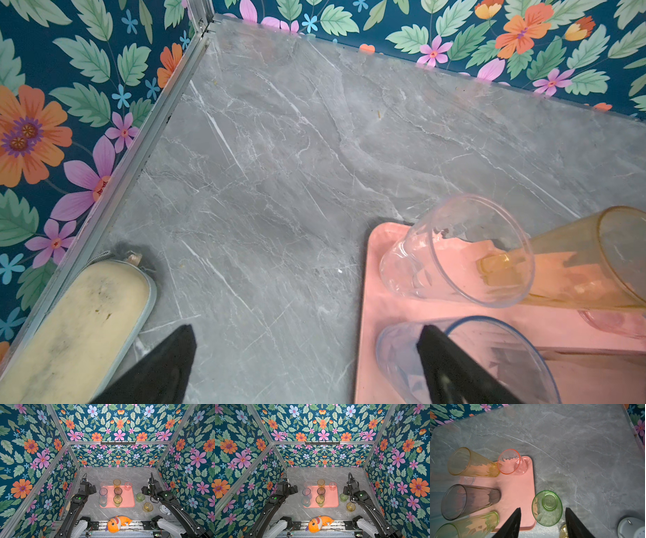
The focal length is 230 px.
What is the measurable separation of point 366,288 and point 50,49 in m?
0.451

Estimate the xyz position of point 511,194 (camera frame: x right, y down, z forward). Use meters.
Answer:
(0.300, -0.010, 0.387)

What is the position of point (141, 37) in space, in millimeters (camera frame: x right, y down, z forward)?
(-287, -243, 355)

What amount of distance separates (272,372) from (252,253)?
0.126 meters

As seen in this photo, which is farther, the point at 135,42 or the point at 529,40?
the point at 529,40

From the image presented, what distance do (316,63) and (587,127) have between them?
532mm

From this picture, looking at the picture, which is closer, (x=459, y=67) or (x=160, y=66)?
(x=160, y=66)

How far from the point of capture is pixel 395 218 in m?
0.342

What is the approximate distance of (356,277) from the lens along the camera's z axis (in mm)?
302

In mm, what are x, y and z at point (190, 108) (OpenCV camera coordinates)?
(-216, -140, 368)

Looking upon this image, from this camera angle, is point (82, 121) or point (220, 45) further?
point (220, 45)

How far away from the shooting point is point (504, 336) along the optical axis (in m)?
0.166

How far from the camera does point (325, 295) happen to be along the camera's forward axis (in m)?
0.288

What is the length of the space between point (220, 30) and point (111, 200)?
1.152 feet

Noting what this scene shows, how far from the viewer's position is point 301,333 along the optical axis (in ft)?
0.880

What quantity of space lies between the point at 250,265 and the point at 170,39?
1.364 feet

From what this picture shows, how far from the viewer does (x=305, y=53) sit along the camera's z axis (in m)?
0.453

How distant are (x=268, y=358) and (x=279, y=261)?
3.94 inches

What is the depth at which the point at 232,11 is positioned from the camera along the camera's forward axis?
18.47 inches

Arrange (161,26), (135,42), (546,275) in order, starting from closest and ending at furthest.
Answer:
(546,275)
(135,42)
(161,26)

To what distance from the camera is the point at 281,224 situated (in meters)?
0.314

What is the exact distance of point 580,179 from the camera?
0.420 meters

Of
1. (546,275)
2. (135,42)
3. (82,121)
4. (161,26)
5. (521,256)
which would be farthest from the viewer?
(161,26)
